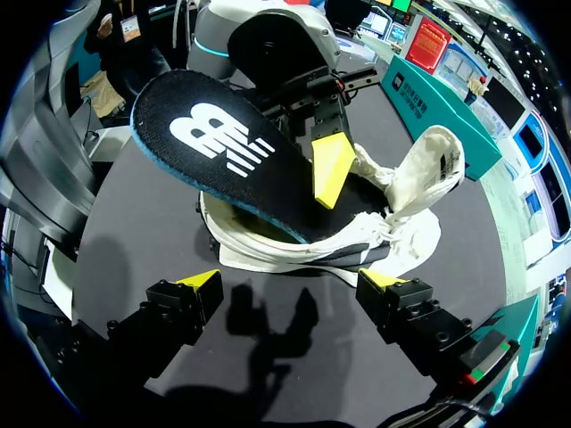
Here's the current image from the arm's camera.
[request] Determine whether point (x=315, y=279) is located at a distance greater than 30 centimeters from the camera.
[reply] No
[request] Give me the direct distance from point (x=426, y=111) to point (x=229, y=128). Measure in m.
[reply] 0.453 meters
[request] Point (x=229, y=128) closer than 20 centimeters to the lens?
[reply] Yes
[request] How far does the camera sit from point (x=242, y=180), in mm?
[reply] 74 millimeters
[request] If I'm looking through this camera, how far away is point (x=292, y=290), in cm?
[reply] 19.1 centimeters
